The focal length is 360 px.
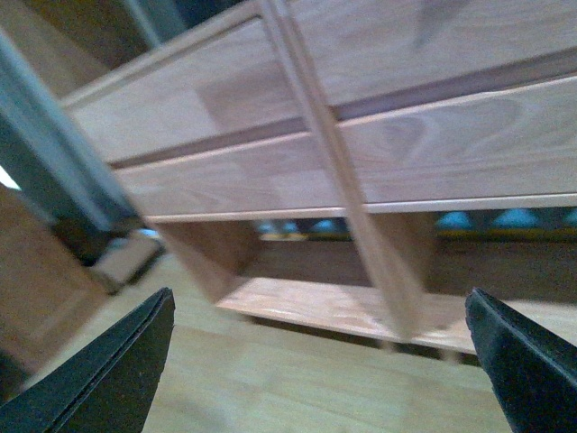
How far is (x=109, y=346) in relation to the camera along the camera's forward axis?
0.243 ft

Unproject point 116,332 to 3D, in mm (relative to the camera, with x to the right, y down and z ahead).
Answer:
(-38, 25, 79)

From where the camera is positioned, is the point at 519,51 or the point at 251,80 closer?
the point at 519,51

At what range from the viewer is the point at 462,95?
0.40m

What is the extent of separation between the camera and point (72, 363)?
0.228ft

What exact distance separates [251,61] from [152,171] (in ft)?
1.34

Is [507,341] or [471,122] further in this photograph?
[471,122]

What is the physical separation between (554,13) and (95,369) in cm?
42.0

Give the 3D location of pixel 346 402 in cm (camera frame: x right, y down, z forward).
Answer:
(12.7, 39.7, 77.8)

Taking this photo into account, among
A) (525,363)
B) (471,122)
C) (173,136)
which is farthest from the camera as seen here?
(173,136)

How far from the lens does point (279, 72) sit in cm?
48.0

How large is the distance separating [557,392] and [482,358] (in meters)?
0.02

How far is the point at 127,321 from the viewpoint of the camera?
0.272 ft

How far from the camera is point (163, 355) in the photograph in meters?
0.09

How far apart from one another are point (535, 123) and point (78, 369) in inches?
17.95

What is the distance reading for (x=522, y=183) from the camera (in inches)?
17.01

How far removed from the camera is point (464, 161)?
0.45m

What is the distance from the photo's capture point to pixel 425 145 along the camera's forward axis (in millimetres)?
459

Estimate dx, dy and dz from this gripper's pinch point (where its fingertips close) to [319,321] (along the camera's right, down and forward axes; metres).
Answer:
(0.070, 0.230, 0.799)

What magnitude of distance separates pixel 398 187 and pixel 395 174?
0.90 inches

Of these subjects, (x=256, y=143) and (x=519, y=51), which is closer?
(x=519, y=51)

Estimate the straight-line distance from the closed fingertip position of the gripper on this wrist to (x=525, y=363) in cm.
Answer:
5.0

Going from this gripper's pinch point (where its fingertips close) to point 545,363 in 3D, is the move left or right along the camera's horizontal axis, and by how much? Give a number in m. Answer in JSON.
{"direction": "right", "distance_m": 0.045}

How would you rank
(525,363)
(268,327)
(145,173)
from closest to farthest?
(525,363)
(145,173)
(268,327)

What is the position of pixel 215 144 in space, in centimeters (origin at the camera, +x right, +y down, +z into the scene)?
(-13.1, -13.7, 64.8)

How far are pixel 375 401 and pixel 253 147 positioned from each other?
581 mm

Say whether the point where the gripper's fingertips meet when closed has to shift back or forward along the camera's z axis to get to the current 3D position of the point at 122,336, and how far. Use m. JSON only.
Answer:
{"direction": "back", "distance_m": 0.023}
